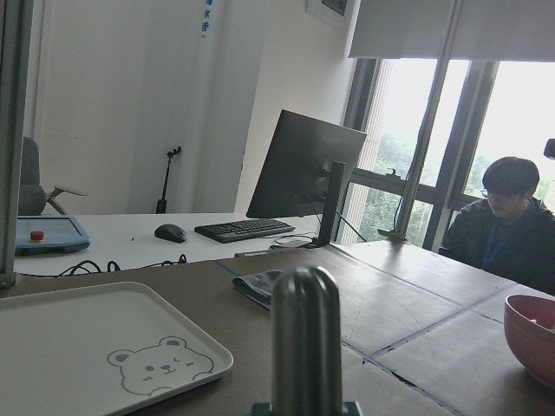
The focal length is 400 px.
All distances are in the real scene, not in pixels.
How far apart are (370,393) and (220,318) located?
0.800 feet

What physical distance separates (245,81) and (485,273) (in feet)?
5.913

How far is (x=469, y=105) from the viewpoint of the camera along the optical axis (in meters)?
2.609

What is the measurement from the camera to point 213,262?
0.854 metres

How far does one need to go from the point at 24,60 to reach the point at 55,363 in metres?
0.379

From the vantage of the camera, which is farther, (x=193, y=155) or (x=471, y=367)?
(x=193, y=155)

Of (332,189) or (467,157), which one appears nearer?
(332,189)

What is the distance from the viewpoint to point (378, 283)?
93.0 centimetres

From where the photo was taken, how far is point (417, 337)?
0.691 meters

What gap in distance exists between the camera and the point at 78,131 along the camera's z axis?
2451mm

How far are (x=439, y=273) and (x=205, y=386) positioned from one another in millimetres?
844

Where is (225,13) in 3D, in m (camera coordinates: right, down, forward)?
(-0.333, -1.243, 2.541)

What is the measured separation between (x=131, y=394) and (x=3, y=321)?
213mm

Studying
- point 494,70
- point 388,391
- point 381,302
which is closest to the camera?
point 388,391

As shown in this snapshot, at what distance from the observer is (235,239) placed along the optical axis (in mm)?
1392

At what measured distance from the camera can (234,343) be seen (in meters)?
0.560

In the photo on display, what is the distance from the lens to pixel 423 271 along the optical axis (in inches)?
43.42

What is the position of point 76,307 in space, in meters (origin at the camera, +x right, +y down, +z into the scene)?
(-0.283, 0.136, 0.566)

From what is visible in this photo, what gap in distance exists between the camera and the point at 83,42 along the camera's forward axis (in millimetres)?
2335

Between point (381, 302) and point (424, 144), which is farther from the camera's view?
point (424, 144)

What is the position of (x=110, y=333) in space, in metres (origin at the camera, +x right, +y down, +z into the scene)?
(-0.216, 0.159, 0.522)

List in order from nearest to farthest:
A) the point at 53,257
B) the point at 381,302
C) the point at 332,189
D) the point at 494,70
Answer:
the point at 381,302 < the point at 53,257 < the point at 332,189 < the point at 494,70

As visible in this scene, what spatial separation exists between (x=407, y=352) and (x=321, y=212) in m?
0.842
